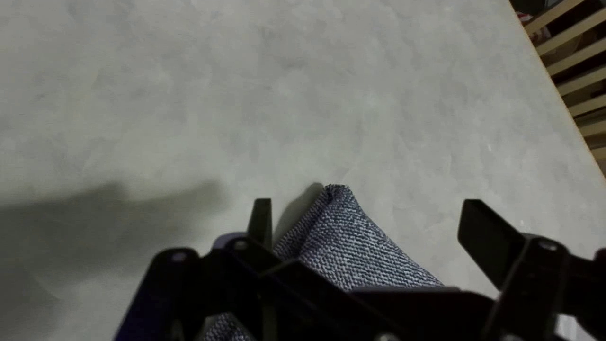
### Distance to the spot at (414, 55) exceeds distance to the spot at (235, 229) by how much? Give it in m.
0.155

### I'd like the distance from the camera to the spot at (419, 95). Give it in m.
0.418

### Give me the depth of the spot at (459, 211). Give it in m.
0.408

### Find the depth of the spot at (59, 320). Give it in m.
0.209

